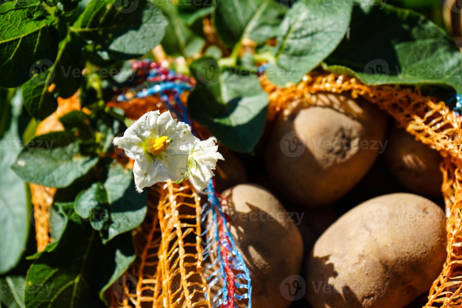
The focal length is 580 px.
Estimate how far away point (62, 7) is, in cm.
31.7
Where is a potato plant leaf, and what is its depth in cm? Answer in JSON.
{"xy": [228, 105], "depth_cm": 35.1}
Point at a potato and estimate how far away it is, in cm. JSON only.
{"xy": [324, 147], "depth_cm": 34.1}
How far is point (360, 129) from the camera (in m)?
0.344
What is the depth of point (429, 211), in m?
0.319
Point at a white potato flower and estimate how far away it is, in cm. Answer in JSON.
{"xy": [157, 148], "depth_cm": 25.7}
